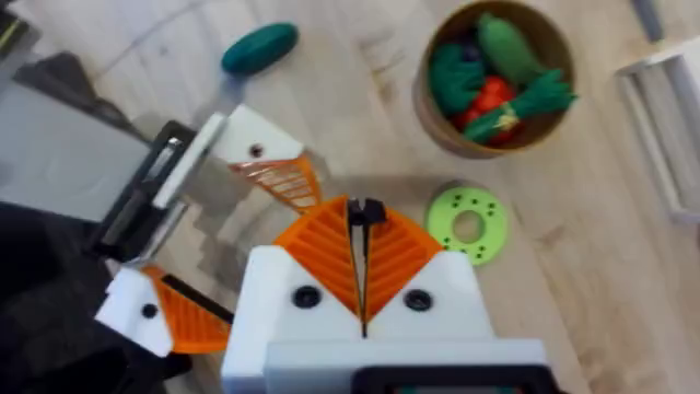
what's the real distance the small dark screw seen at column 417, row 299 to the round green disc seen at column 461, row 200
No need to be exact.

12 inches

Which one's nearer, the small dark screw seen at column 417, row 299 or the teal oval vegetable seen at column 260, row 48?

The small dark screw

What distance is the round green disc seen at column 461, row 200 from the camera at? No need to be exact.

17 inches

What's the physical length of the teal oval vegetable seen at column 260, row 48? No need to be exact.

3 inches

